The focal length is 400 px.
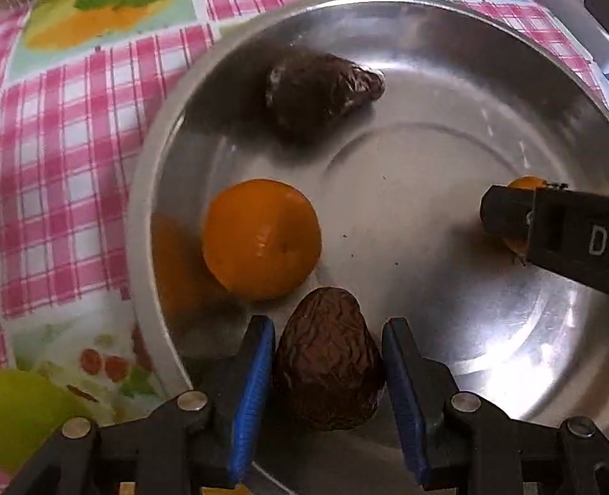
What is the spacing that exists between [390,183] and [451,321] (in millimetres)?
65

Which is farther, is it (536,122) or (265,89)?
(536,122)

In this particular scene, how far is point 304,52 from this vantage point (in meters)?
0.16

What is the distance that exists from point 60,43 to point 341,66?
16.4 cm

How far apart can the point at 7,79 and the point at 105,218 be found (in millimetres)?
120

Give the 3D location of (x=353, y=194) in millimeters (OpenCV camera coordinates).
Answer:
(21, -22, 164)

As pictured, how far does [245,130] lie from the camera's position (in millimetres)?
159

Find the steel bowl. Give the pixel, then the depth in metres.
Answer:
[561,106], 0.172 metres

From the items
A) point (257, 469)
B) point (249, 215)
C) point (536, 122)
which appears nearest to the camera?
point (257, 469)

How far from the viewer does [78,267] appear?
0.14m

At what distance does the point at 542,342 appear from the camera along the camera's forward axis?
5.89 inches

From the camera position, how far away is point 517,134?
0.595ft

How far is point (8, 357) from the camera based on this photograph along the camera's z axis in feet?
0.41

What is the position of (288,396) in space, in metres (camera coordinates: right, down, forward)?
(-0.005, 0.045, 0.113)

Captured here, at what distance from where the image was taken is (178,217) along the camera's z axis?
13.0 centimetres

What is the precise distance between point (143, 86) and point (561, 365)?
236 millimetres

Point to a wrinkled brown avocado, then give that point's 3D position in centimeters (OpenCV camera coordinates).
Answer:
(328, 361), at (0.7, 3.2, 10.8)

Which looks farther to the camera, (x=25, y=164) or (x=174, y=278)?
(x=25, y=164)

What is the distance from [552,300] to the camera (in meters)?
0.16
